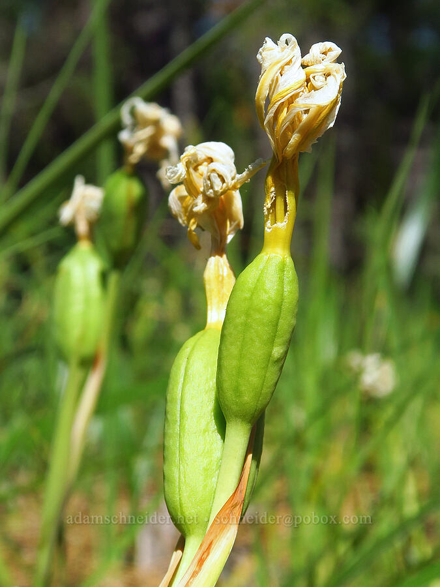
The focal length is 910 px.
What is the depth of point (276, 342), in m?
0.158
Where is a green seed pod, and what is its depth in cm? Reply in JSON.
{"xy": [251, 355], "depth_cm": 15.6}
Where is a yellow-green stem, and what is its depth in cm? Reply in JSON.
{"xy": [230, 463], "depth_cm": 15.6}
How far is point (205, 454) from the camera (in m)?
0.165
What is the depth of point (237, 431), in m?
0.157
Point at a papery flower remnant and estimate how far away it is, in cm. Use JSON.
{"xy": [297, 93], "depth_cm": 15.9}
